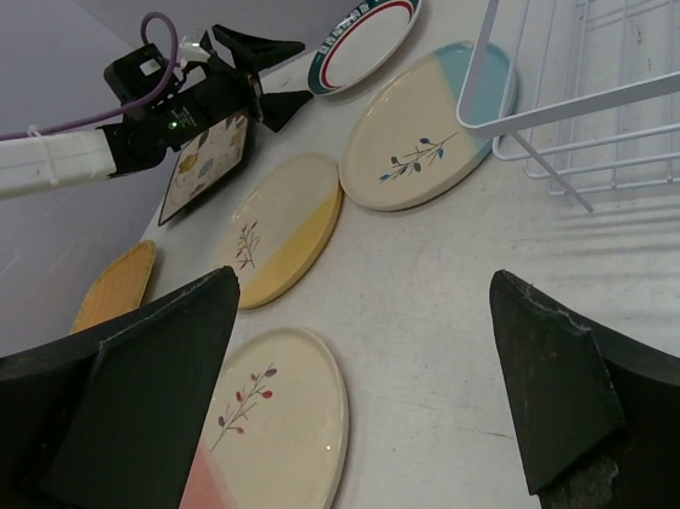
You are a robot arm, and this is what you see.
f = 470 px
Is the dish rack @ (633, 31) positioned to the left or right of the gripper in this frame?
right

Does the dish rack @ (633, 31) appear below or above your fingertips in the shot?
above

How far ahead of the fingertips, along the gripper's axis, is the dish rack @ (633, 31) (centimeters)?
27.9 centimeters

